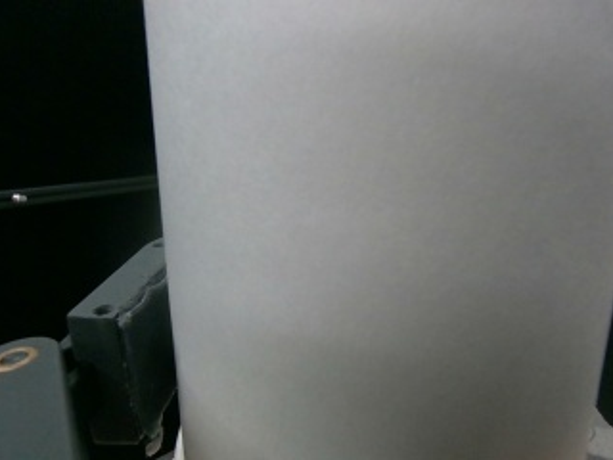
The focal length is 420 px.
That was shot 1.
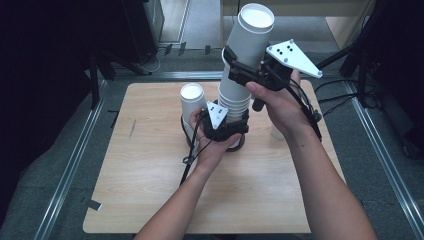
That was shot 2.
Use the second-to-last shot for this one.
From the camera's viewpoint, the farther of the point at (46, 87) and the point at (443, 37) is the point at (46, 87).
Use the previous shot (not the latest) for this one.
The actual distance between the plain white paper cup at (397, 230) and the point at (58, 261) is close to 120.3 cm.
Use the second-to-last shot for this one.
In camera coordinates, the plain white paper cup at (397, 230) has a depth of 4.5 cm.
